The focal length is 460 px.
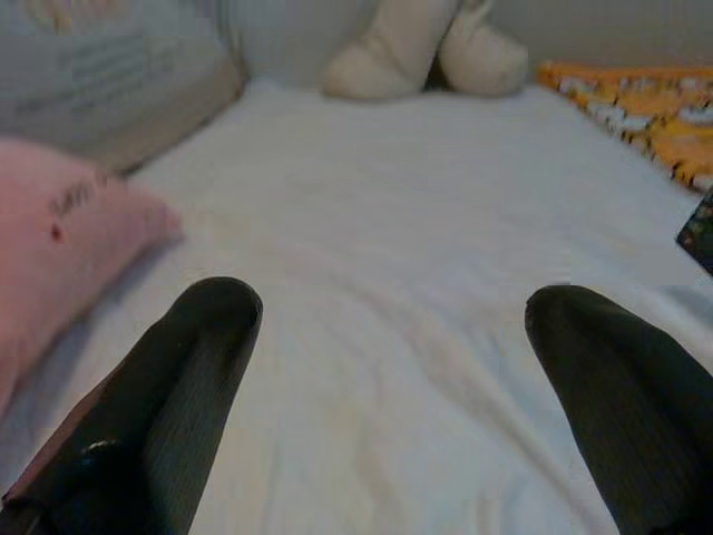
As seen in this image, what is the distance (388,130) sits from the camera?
32.23 inches

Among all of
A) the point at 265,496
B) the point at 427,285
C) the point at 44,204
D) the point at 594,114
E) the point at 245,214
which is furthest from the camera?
the point at 594,114

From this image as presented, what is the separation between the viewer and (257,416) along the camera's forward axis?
30.7 cm

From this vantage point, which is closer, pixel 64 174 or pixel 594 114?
pixel 64 174

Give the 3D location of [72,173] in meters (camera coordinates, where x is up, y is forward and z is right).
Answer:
(0.080, 0.383, -0.243)

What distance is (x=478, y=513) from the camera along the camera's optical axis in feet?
0.837

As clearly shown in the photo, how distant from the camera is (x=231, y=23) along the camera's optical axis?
1.084 metres

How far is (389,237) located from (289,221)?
0.125 metres

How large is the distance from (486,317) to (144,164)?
596mm

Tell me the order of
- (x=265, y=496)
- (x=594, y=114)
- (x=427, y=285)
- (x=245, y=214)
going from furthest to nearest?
1. (x=594, y=114)
2. (x=245, y=214)
3. (x=427, y=285)
4. (x=265, y=496)

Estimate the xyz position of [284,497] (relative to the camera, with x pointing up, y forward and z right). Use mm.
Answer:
(-132, 263, -44)

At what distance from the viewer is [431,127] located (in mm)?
828

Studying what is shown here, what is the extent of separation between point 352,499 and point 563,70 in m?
1.144

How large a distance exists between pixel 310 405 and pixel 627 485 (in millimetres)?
264

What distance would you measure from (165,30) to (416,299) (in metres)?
0.735

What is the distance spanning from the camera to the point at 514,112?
894mm

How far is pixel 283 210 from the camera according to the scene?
0.570 metres

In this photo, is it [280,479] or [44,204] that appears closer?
[280,479]

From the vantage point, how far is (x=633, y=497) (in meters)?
0.070

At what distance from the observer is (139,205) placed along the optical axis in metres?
0.432

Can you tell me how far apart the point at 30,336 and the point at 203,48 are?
812mm

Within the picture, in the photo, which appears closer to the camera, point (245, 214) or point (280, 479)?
point (280, 479)

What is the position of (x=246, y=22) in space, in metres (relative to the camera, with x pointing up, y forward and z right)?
(0.606, 1.117, -0.282)
